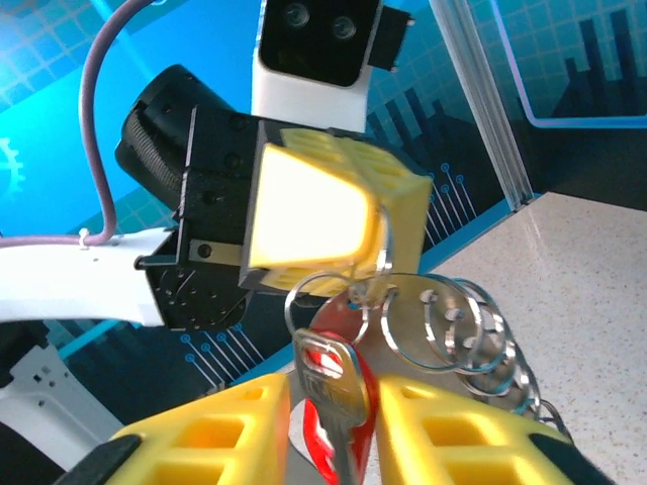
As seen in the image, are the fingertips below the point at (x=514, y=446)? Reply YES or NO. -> NO
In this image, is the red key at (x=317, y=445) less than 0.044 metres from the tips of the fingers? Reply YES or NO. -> YES
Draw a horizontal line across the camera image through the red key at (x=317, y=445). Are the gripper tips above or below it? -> above
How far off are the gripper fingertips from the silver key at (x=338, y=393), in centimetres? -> approximately 0.2 centimetres
